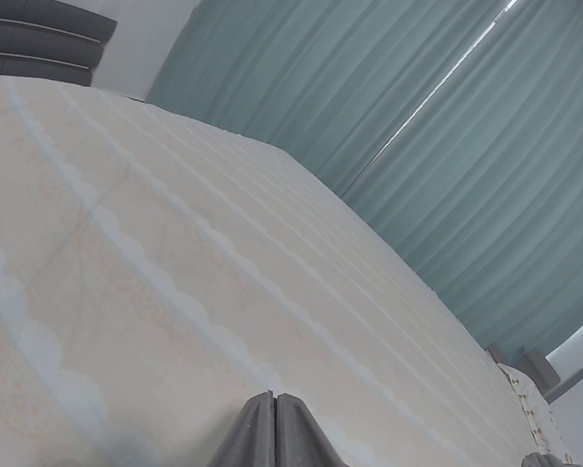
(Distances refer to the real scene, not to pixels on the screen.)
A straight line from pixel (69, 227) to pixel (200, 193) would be 148 millimeters long.
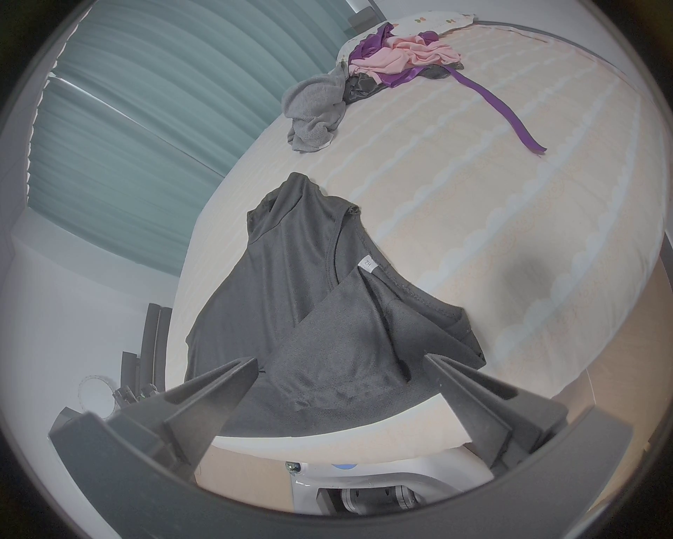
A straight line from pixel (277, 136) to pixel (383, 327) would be 810 millimeters long.
